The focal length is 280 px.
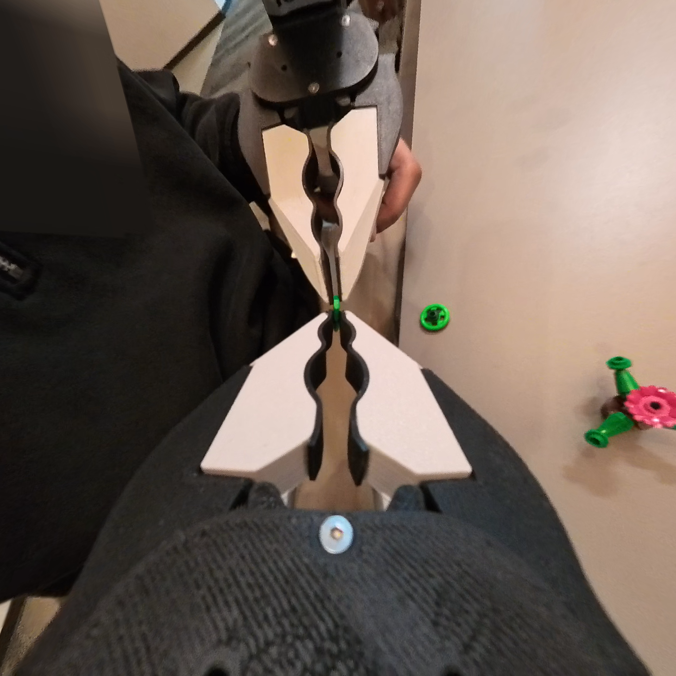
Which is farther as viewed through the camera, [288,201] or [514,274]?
[514,274]

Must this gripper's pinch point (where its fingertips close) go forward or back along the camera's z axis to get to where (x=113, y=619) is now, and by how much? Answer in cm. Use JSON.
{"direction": "back", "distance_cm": 11.2}

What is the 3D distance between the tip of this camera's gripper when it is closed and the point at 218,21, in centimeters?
436.5

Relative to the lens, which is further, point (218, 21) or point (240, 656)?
point (218, 21)

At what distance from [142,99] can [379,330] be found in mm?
252

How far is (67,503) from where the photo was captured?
0.15 meters

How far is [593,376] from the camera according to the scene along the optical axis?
0.468ft

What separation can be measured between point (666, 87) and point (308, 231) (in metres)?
0.22

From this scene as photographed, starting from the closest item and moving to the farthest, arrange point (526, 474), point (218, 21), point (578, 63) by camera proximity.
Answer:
point (526, 474), point (578, 63), point (218, 21)

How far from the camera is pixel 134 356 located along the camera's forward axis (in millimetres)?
176

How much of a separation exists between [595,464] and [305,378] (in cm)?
14.5

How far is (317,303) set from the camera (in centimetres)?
27.6

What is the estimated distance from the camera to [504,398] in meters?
0.16

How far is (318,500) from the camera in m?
0.21

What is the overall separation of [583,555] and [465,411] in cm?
11.6

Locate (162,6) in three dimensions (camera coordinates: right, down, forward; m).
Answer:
(-1.596, -3.015, 2.580)

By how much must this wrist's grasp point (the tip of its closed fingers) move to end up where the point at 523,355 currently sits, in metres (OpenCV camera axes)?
(0.105, 0.024, 0.008)

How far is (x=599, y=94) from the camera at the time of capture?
181 mm

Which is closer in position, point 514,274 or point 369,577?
point 369,577

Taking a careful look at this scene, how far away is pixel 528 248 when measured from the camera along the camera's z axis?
0.18m

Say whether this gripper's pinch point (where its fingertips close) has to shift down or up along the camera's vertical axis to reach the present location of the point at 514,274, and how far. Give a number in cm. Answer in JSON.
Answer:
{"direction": "up", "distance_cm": 2.5}

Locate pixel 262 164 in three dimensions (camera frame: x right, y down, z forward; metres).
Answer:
(-0.041, -0.094, 0.153)

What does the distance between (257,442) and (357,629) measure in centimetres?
4.1

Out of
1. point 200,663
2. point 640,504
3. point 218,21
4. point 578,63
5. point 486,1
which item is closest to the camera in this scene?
point 200,663

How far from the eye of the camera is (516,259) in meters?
0.18

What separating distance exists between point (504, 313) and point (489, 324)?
0.034 feet

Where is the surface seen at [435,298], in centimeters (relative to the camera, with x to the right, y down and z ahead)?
(6.8, -2.8, 19.7)
